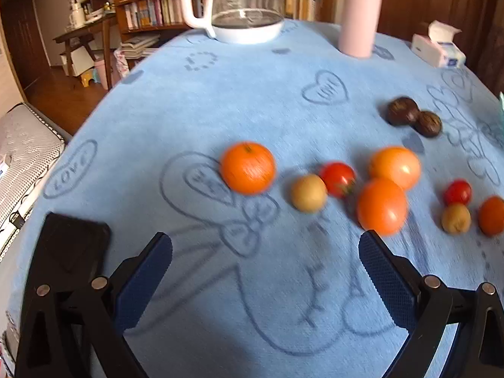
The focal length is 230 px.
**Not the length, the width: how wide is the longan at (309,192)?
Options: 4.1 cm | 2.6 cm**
2.6 cm

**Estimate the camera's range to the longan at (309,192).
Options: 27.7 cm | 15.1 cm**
15.1 cm

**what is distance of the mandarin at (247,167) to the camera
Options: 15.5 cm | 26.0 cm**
15.5 cm

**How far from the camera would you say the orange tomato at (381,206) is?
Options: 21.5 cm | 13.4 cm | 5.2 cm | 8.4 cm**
13.4 cm

